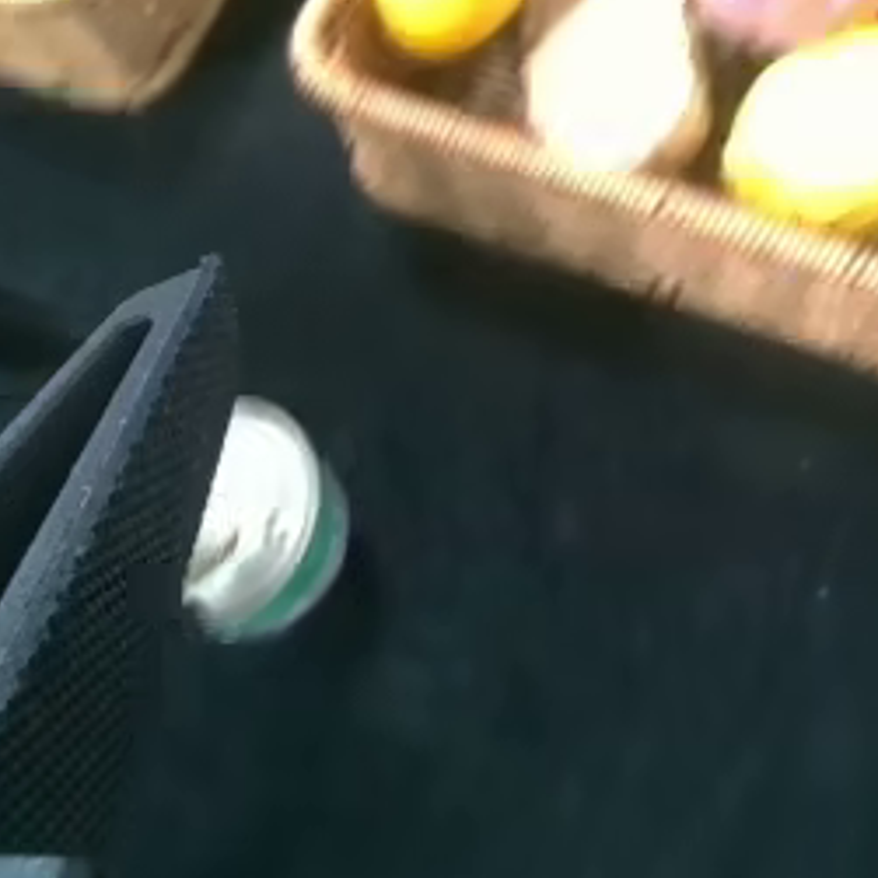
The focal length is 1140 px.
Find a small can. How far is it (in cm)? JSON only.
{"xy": [274, 522], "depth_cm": 32.8}
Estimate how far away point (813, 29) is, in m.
0.331
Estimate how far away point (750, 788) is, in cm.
32.1
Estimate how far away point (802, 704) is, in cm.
32.8
